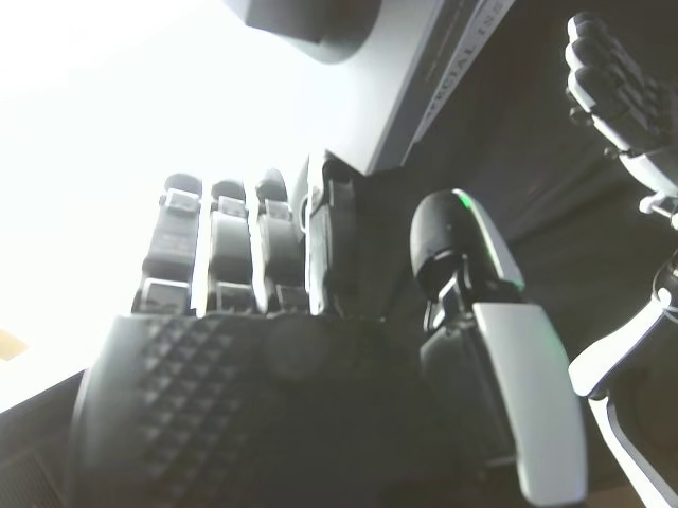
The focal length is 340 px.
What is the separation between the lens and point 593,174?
1.904 ft

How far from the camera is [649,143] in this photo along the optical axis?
0.24 m

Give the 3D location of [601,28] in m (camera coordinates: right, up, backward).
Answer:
(0.191, 0.180, -0.231)

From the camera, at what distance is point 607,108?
23.4 centimetres

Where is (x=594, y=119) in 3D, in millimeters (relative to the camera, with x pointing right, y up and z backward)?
(189, 114, -240)

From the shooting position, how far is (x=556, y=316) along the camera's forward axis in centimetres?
70.9

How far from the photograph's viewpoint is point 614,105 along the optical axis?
0.23 metres

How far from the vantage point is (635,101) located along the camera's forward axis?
236 mm

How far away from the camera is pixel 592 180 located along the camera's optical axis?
1.917 ft

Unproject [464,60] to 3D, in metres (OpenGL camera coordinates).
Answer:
(0.070, 0.121, -0.187)

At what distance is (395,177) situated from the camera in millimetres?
747

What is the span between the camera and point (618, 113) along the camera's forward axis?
0.23m
